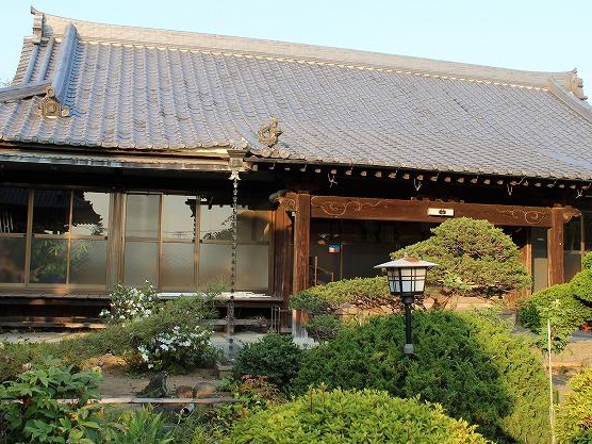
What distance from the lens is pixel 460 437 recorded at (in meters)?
3.34

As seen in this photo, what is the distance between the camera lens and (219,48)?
15.8 m

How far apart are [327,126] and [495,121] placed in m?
4.36

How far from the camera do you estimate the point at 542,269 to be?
45.3 ft

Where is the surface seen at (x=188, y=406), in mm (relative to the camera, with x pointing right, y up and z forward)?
(-949, -1635, 6289)

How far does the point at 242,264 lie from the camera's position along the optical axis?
11932 millimetres

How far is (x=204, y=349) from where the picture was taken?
27.3 feet

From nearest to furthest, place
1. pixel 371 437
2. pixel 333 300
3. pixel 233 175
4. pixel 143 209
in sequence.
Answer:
pixel 371 437 < pixel 333 300 < pixel 233 175 < pixel 143 209

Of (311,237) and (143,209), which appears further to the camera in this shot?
(311,237)

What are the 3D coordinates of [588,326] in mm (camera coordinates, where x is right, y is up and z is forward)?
(3812, -1360, 9024)

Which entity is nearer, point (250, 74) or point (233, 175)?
point (233, 175)

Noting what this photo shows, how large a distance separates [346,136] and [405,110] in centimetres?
299

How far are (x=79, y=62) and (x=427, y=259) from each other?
9.05 meters

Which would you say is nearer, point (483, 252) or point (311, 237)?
point (483, 252)

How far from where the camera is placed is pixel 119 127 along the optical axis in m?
10.7

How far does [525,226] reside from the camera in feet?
39.1

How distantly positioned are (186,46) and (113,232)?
6.00m

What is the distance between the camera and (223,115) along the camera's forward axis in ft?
40.2

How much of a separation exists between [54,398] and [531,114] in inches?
556

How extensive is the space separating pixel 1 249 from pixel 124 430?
671cm

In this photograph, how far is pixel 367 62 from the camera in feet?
55.0

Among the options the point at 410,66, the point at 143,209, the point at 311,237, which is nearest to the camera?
the point at 143,209

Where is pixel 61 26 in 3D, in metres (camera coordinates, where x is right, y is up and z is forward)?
(-5.04, 4.21, 15.03)
